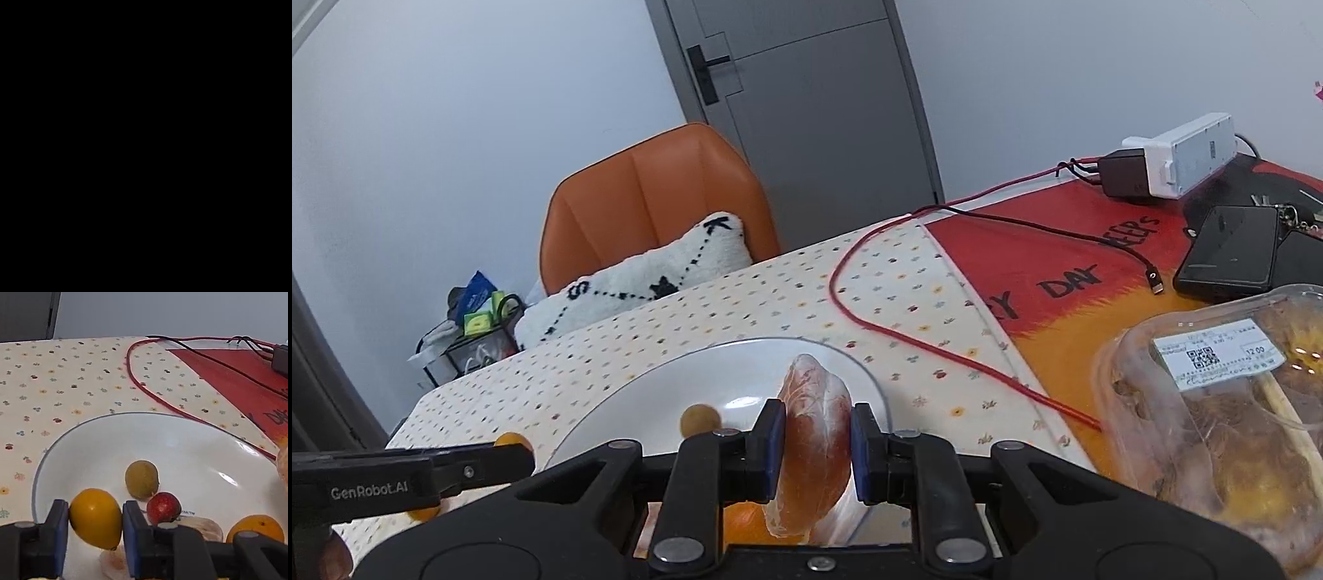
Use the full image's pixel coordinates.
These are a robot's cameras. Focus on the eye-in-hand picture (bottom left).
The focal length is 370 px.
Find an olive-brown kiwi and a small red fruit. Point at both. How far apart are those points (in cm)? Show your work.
Olive-brown kiwi: at (141, 478), depth ≈ 26.4 cm
Small red fruit: at (163, 507), depth ≈ 24.4 cm
Offset in the image plane ≈ 2.1 cm
Depth offset = 26.4 − 24.4 = 2.0 cm
Distance = √(offset in the image plane² + depth offset²) = √(2.1² + 2.0²) = 2.9 cm
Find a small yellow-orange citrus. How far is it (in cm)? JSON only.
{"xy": [95, 519], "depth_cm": 14.7}
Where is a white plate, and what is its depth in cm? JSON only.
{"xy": [206, 440], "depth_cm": 30.8}
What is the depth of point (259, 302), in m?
0.911
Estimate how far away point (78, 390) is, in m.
0.394
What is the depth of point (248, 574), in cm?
8.0
